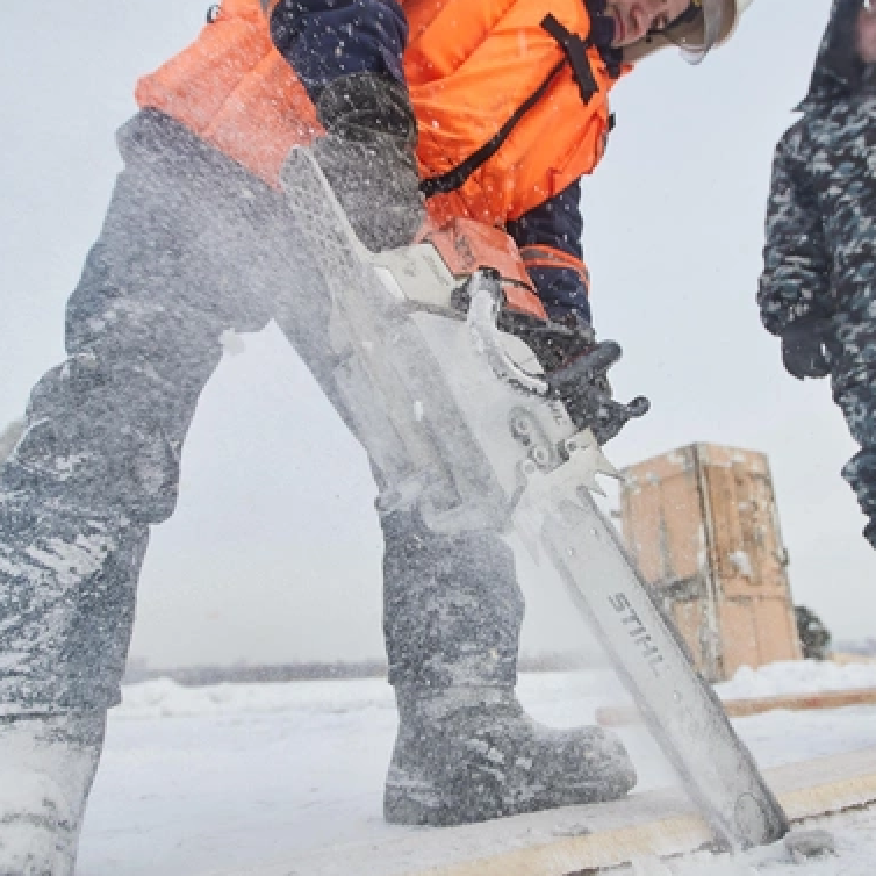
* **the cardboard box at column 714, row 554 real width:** 71.4 cm
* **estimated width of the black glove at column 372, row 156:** 13.5 cm
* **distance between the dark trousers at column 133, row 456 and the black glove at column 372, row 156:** 51.2 cm
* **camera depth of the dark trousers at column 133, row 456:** 110.5 cm
